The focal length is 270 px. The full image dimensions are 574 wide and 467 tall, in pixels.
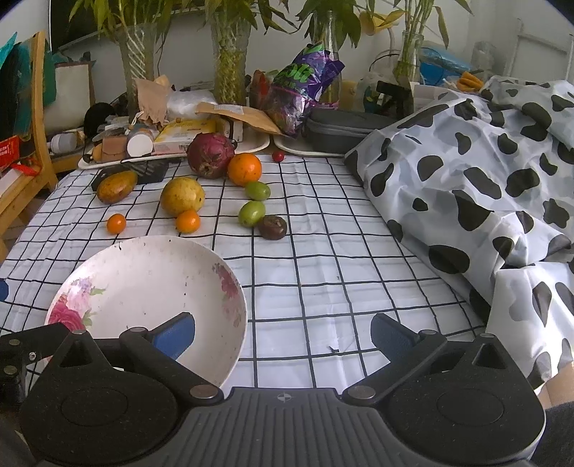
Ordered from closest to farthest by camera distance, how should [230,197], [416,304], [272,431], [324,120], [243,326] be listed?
[272,431] → [243,326] → [416,304] → [230,197] → [324,120]

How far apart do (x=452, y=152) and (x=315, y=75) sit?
306mm

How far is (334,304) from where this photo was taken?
26.0 cm

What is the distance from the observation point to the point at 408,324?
0.24m

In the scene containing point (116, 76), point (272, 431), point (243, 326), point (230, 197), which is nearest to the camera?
point (272, 431)

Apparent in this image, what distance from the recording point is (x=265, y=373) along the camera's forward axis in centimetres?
20.6

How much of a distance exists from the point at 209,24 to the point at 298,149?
0.83 m

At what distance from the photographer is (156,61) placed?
0.83m

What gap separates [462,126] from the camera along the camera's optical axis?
1.179ft

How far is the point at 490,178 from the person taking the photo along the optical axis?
33.1cm

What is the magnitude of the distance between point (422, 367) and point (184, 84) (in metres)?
1.21

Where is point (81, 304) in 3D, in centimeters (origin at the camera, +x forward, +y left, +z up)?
(21.7, 21.2, -5.7)

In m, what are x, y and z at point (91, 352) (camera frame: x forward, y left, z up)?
(0.063, 0.060, -0.032)

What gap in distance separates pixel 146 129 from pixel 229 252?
0.37m

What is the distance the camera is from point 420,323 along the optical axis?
0.24 metres

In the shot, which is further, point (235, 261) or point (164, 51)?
point (164, 51)

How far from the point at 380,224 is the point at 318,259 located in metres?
0.12

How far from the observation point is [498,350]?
6.4cm

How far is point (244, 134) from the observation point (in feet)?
1.78

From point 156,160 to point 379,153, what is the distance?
39.9 cm

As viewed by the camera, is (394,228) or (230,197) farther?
(230,197)

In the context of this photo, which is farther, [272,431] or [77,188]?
[77,188]

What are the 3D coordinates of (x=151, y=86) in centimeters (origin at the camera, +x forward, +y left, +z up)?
(45.6, 29.2, 35.9)
